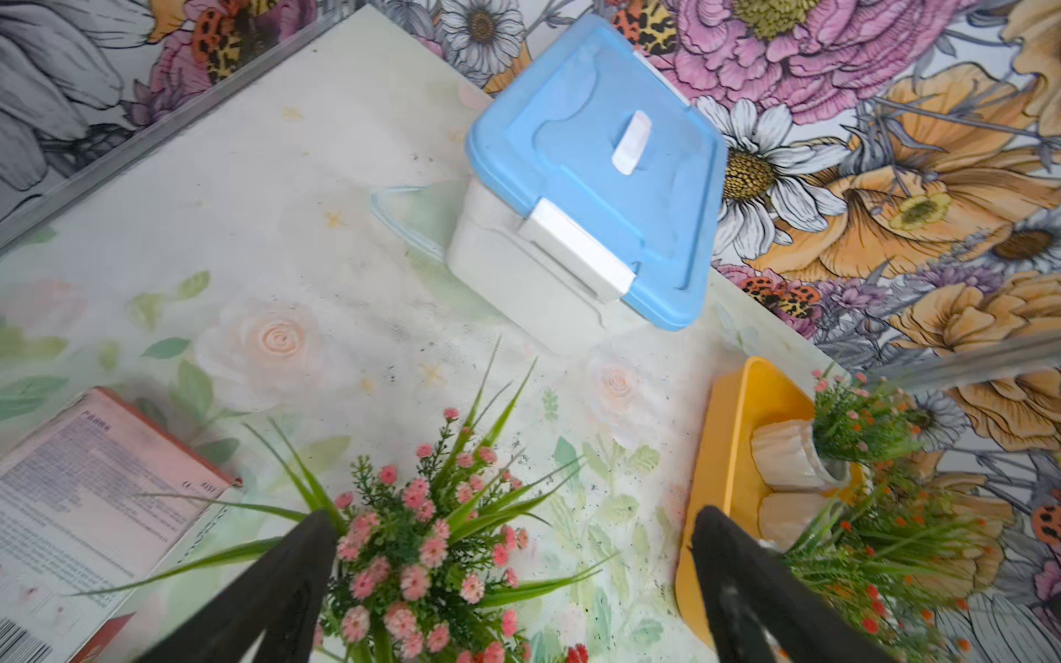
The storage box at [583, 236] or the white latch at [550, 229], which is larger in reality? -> The storage box
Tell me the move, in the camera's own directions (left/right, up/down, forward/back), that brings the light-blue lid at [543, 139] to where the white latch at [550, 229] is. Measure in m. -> Right 0.003 m / down 0.078 m / back 0.034 m
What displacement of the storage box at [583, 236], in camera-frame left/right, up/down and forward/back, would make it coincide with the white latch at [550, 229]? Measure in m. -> Left 0.026 m / up 0.003 m / back 0.009 m
